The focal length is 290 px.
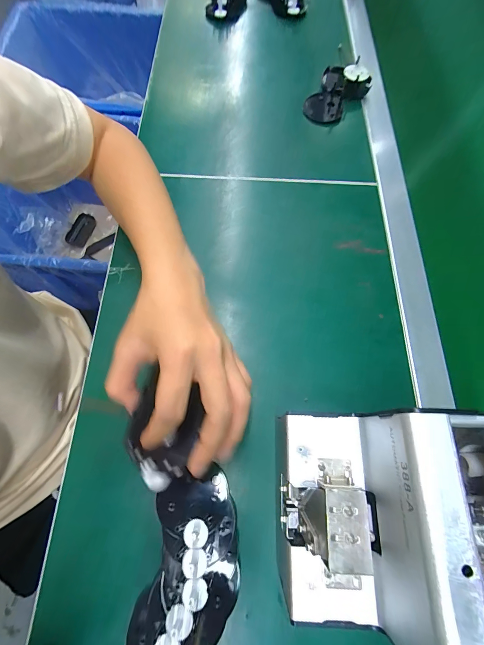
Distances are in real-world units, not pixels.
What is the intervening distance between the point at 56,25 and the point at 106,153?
2.992 feet

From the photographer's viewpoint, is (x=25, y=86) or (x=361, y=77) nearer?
(x=25, y=86)

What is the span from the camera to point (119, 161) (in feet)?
0.937

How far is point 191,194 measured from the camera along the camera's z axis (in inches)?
15.50

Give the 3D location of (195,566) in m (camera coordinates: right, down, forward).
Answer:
(-0.038, 0.196, 0.231)

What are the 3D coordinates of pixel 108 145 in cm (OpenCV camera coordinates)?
(-13.2, -17.5, 28.4)

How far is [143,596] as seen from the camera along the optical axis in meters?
0.237

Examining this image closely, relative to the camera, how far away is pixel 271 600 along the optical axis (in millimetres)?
243

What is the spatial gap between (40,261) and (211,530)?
52.4cm

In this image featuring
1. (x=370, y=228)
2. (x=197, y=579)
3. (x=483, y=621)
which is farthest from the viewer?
(x=370, y=228)

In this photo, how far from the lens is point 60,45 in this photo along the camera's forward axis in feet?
2.697

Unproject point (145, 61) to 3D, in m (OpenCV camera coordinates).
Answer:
(-0.270, -0.730, 0.802)

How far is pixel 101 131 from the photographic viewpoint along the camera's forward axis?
0.284m

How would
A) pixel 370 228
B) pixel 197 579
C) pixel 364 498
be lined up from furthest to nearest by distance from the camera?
pixel 370 228 > pixel 197 579 > pixel 364 498

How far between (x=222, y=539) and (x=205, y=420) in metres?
0.124

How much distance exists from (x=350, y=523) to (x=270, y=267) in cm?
25.7

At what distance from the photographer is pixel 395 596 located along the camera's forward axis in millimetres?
178

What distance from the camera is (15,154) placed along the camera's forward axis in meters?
0.234

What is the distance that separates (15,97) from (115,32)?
85.4cm

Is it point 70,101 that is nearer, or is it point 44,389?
point 70,101

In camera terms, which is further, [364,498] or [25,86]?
[25,86]

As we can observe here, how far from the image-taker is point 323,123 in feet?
1.397

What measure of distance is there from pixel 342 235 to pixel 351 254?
0.092 ft
